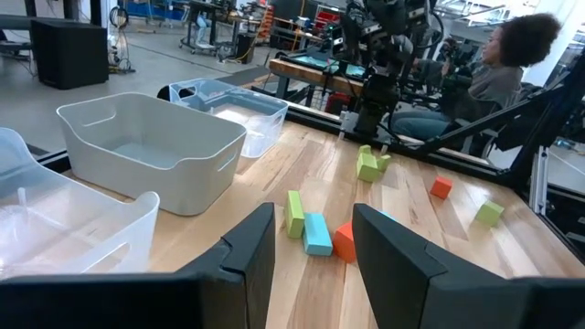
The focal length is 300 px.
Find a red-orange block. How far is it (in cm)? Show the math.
Location: (344, 247)
Endpoints: (341, 226), (346, 261)
Size in pixels = √((346 - 341)² + (261 - 226)²) = 35 px
Physical size ≈ 4.1 cm
Depth = focal length · physical size / size in pixels = 300 · 4.1 / 35 = 35.1 cm
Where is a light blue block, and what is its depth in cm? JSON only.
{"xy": [315, 233], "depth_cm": 34.9}
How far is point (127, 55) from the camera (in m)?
4.244
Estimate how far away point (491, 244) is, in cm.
44.6
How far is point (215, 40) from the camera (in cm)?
489.0
